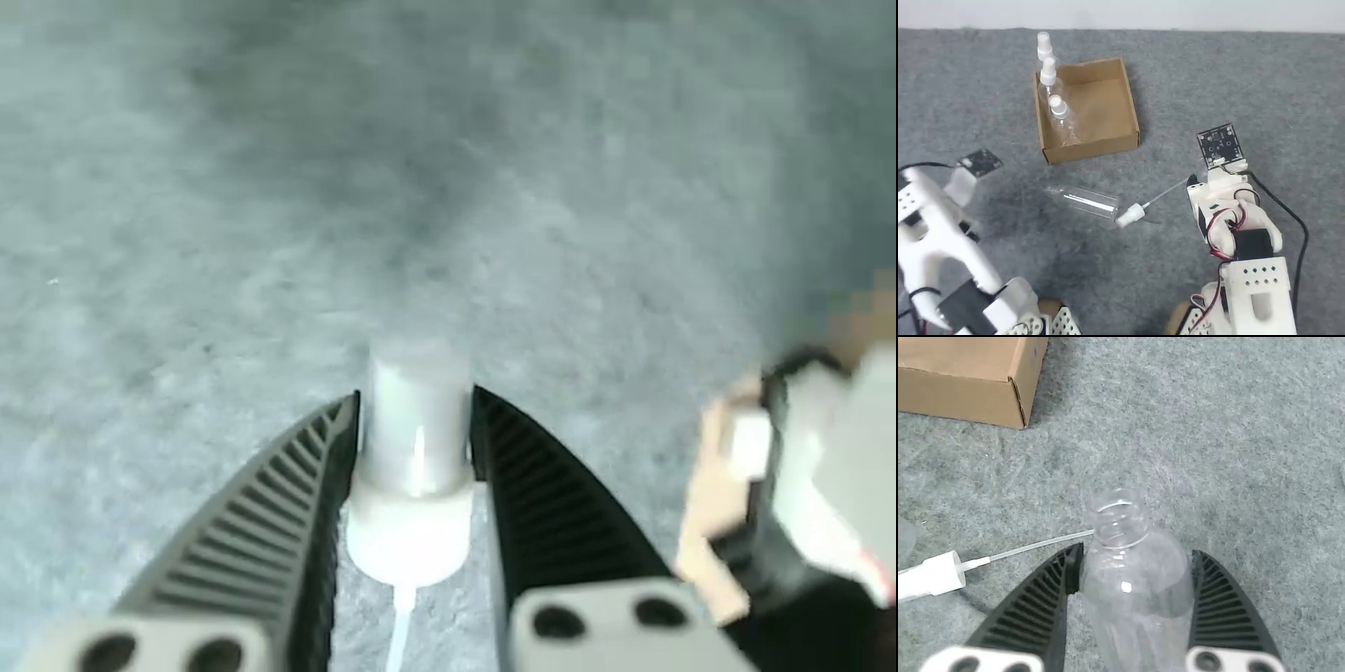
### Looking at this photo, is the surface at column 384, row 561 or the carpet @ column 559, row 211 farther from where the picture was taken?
carpet @ column 559, row 211

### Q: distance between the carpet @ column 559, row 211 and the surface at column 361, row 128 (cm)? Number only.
5.3

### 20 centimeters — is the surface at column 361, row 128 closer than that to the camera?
yep

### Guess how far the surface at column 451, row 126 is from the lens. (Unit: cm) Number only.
15.0

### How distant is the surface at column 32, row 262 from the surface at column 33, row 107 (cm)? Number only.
3.7

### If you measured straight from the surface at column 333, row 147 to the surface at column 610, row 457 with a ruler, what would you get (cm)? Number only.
11.9

